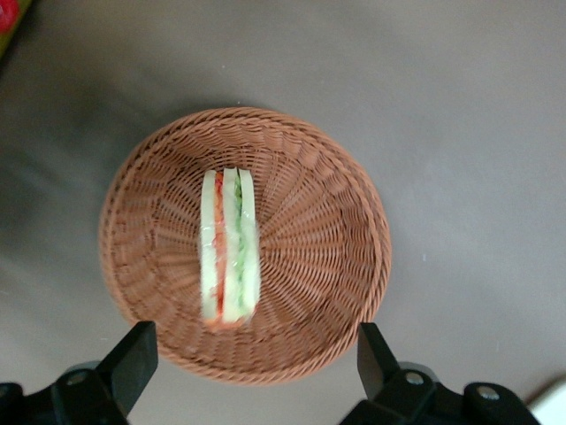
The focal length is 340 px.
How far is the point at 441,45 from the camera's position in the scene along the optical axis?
33.4cm

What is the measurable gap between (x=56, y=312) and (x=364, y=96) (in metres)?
0.451

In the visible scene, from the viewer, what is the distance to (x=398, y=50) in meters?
0.336

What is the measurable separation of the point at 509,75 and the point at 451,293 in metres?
0.239

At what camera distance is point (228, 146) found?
359 mm

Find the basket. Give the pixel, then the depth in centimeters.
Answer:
(328, 231), 37.2 centimeters

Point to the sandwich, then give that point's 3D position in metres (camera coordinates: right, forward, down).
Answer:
(228,247), at (-0.050, 0.301, 0.027)

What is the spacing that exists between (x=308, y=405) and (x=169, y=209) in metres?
0.308

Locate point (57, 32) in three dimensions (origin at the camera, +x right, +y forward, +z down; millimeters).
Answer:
(-233, 348, -188)

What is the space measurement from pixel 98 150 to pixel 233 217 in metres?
0.185

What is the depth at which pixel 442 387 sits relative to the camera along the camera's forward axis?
10.8cm

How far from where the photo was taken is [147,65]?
35.2 cm

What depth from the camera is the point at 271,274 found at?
0.385 m

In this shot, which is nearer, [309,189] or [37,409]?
[37,409]

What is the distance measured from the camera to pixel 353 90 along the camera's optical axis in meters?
0.348

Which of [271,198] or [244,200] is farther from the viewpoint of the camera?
[271,198]

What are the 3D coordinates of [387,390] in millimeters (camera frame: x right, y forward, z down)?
(30, 99, 50)

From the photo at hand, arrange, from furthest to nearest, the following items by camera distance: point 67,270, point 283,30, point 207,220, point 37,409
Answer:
point 67,270
point 283,30
point 207,220
point 37,409

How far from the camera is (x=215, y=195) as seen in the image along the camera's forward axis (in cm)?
32.5
